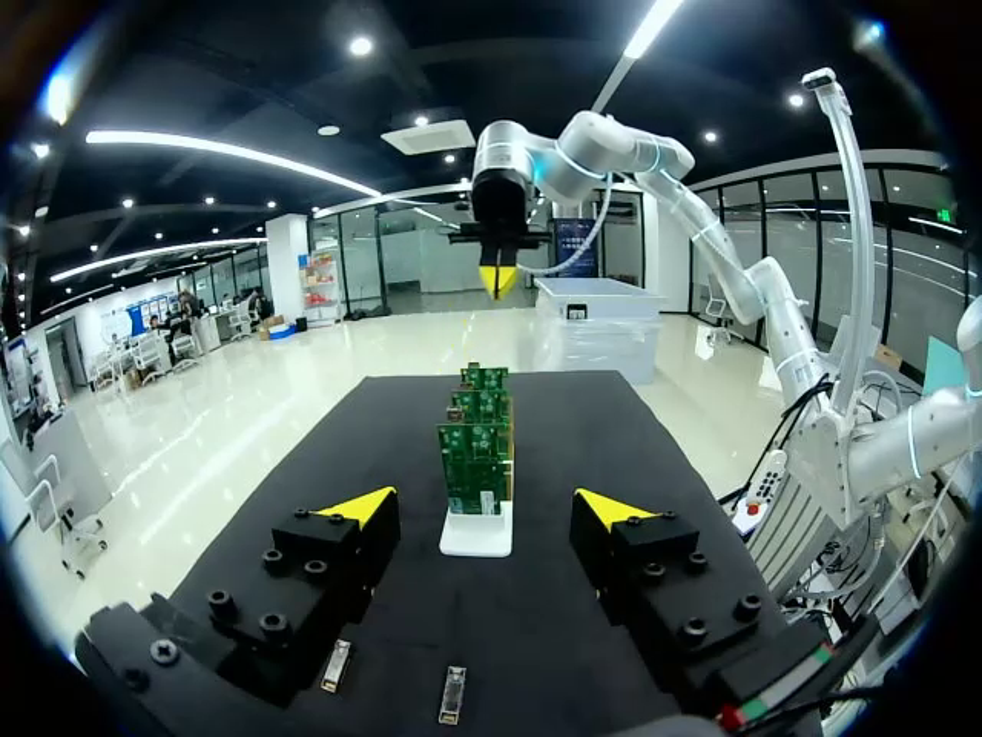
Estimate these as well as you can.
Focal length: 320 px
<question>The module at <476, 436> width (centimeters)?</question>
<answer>6.9cm</answer>
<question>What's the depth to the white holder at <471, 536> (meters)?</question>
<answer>0.335m</answer>
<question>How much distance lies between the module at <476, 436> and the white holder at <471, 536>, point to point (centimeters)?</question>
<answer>13.2cm</answer>
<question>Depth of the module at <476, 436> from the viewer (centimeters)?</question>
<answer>29.8cm</answer>
